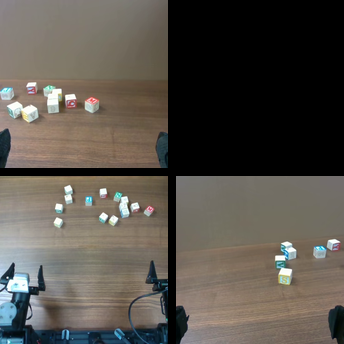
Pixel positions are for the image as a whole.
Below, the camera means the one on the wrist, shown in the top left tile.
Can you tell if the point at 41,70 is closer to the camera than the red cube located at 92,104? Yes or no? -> No.
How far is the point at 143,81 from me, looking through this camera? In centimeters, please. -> Approximately 61.3 centimeters.
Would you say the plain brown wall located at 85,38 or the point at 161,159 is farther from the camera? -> The plain brown wall located at 85,38.
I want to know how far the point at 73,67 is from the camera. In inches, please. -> Approximately 24.2 inches.
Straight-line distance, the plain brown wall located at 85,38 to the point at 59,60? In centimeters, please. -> Approximately 13.4 centimeters.
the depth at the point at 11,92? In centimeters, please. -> Approximately 49.3 centimeters.
